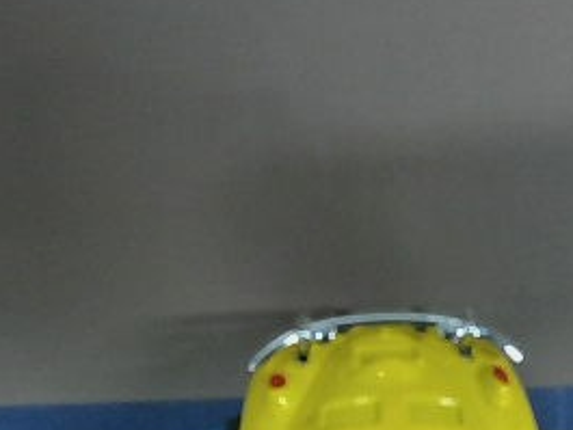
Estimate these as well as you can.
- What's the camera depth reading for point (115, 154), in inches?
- 6.5 in.
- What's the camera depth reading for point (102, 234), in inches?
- 6.6 in.
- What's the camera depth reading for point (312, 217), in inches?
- 6.5 in.
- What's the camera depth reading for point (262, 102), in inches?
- 6.4 in.
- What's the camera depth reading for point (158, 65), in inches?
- 6.3 in.
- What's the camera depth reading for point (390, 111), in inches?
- 6.4 in.
